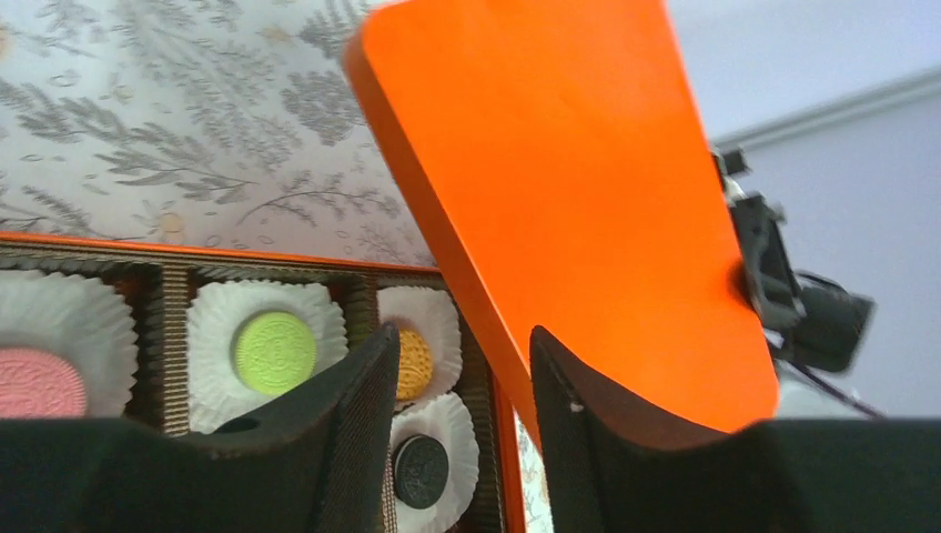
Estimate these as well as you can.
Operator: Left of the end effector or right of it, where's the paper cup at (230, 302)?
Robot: left
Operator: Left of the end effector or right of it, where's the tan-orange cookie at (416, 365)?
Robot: left
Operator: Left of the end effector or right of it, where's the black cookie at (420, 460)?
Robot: left
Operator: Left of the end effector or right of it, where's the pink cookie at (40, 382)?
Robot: left
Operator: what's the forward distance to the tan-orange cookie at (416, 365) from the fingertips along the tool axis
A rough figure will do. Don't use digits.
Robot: eight centimetres
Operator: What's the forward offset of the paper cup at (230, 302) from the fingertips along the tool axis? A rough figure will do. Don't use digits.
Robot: six centimetres
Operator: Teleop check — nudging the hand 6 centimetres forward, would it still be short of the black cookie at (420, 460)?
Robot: nope
